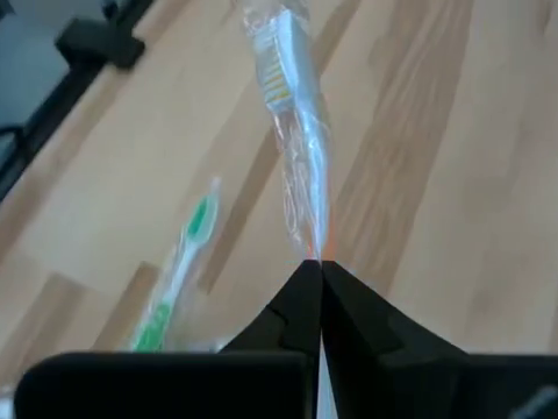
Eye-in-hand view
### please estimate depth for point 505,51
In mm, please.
The camera is 266 mm from point 505,51.

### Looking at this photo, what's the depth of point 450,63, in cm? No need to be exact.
Looks like 26 cm.

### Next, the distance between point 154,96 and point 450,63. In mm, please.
Around 207 mm.

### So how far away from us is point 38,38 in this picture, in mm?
Roughly 274 mm from the viewpoint.

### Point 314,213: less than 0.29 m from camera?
Yes

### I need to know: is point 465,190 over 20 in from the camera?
No

